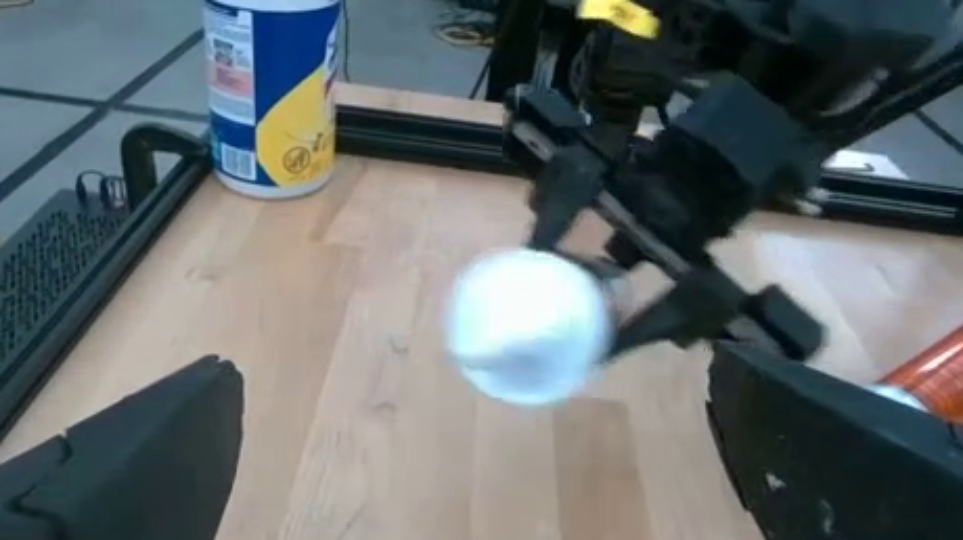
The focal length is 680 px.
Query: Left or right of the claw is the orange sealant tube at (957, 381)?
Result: right
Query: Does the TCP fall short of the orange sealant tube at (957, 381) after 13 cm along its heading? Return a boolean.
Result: True
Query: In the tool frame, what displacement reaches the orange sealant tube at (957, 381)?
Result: Right by 31.9 cm; down by 15.9 cm; forward by 25.5 cm
